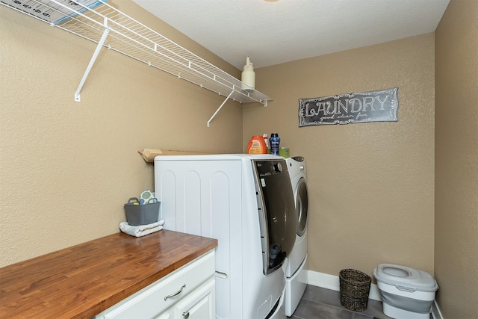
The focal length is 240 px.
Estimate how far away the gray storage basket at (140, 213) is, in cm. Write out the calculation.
Endpoints: (124, 210), (159, 210)
Physical size: about 22.4 cm
Size in pixels = 159 - 124 = 35 px
Distance = focal length * physical size / size in pixels = 240 * 22.4 / 35 = 153.6 cm
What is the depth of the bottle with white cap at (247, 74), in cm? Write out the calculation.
Endpoints: (249, 56), (248, 91)
Physical size: about 37.1 cm
Size in pixels = sqrt((249 - 248)^2 + (91 - 56)^2) = 35 px
Distance = focal length * physical size / size in pixels = 240 * 37.1 / 35 = 254.4 cm
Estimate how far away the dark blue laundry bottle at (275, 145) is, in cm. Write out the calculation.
Endpoints: (274, 132), (274, 155)
Physical size: about 24.2 cm
Size in pixels = 155 - 132 = 23 px
Distance = focal length * physical size / size in pixels = 240 * 24.2 / 23 = 252.5 cm
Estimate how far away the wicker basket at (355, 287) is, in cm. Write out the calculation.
Endpoints: (355, 269), (355, 311)
Physical size: about 38.2 cm
Size in pixels = 311 - 269 = 42 px
Distance = focal length * physical size / size in pixels = 240 * 38.2 / 42 = 218.3 cm
